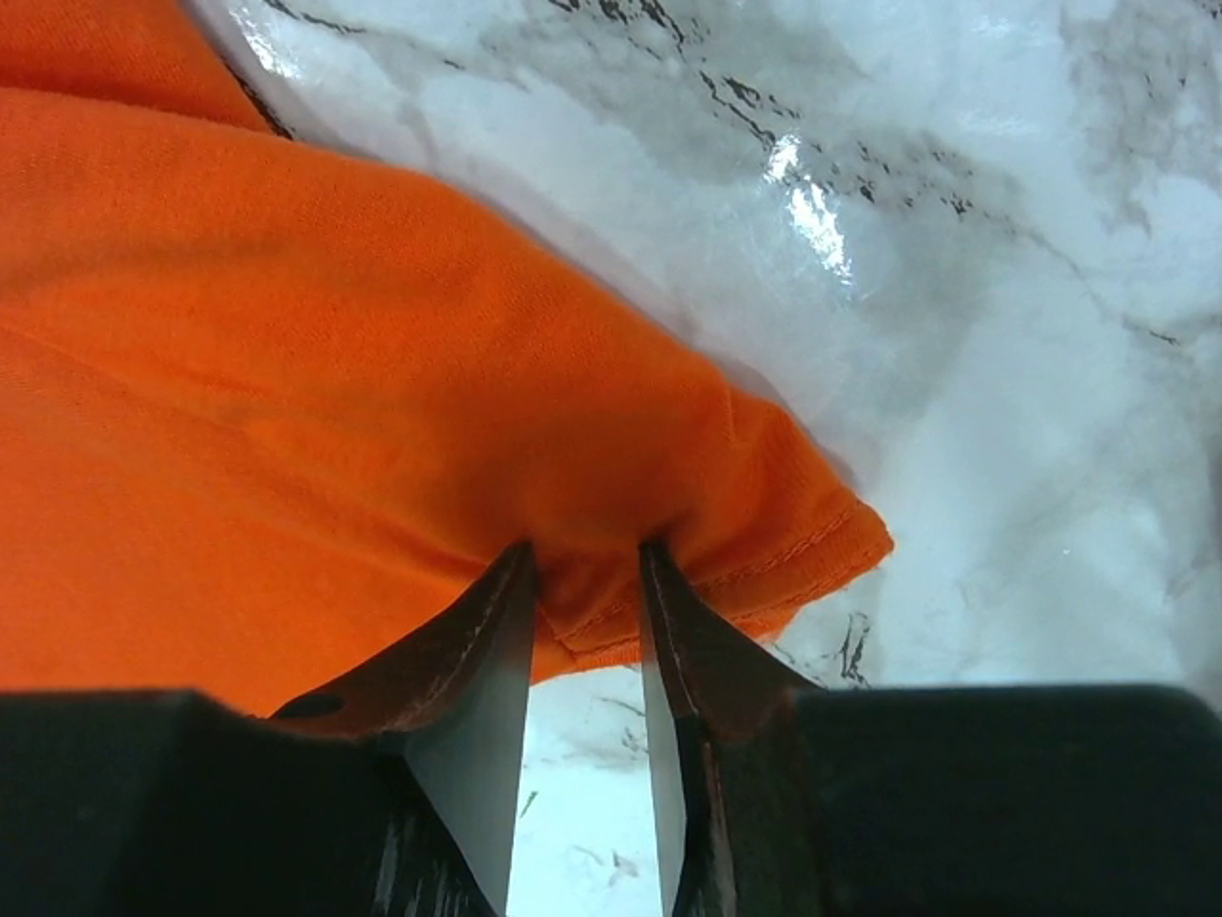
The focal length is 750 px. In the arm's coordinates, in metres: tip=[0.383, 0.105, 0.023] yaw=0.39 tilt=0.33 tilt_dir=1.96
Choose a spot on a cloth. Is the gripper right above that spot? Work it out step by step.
Cloth: pixel (302, 383)
Going straight down, the gripper lands at: (585, 561)
Gap right in the picture ≈ -0.046 m
Gap up in the picture ≈ 0.041 m
Picture right, in the arm's axes = (cos(yaw), sin(yaw)) = (cos(0.39), sin(0.39)) = (0.925, 0.380)
Picture up, in the arm's axes = (-sin(yaw), cos(yaw)) = (-0.380, 0.925)
Move = gap right * picture right + gap up * picture up = -0.046 * (0.925, 0.380) + 0.041 * (-0.380, 0.925) = (-0.058, 0.020) m
New position = tip + move = (0.383, 0.105) + (-0.058, 0.020) = (0.325, 0.125) m
Distance to move = sqrt((-0.058)^2 + 0.020^2) = 0.061 m
Lined up (within 0.02 m)? 0.061 >= 0.02, so no
